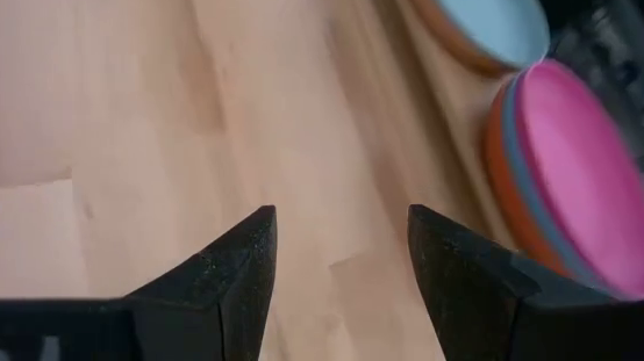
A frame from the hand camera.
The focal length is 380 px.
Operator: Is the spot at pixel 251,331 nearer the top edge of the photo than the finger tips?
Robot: No.
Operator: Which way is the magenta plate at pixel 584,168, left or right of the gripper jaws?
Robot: right
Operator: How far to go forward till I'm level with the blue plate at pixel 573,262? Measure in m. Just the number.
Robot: 0.116
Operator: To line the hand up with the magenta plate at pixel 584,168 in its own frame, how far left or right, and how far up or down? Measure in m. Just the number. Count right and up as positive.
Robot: 0.231, -0.074
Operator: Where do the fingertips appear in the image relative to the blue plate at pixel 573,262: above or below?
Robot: Above.
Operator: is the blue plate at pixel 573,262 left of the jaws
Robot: No.
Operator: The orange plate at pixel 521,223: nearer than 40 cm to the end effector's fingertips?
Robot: Yes.
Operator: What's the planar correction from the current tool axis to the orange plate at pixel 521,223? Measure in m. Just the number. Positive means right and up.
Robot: 0.139, -0.086
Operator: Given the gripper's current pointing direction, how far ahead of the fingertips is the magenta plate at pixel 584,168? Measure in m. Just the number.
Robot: 0.212
